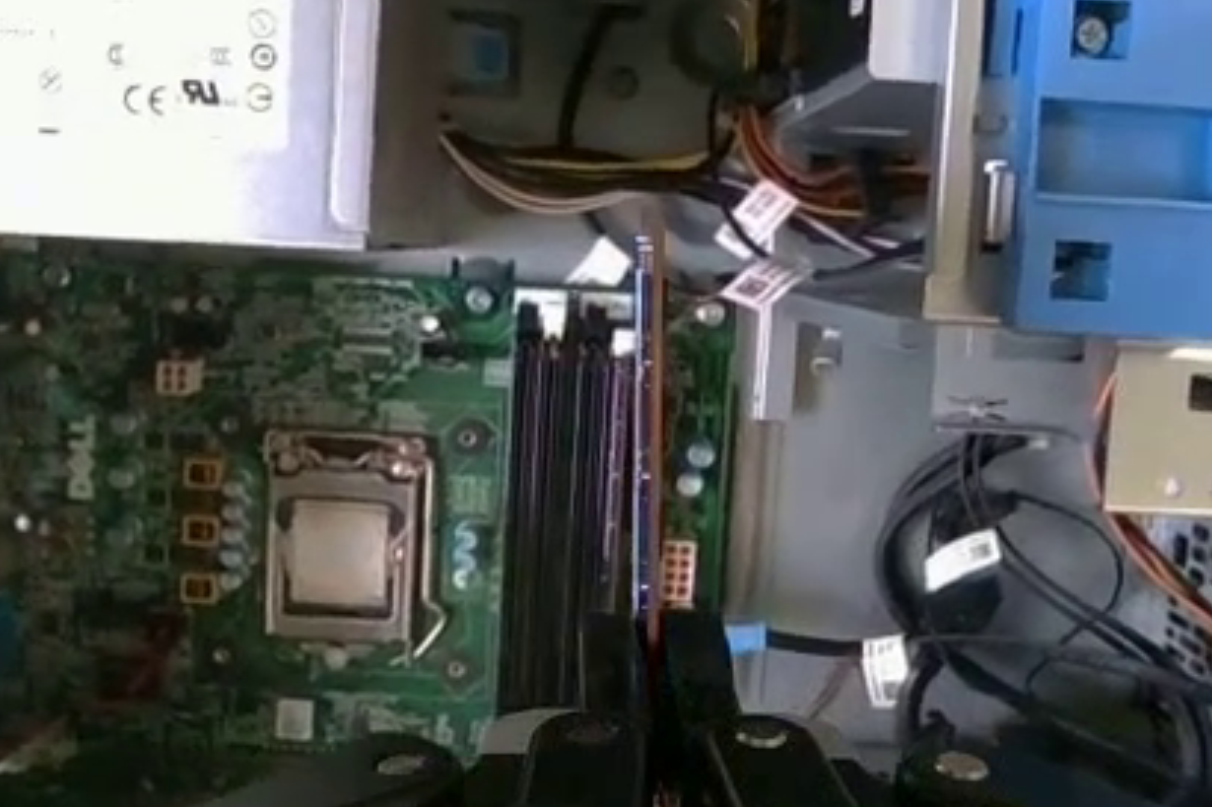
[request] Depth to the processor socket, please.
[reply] roughly 365mm
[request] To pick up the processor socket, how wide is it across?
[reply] roughly 51mm
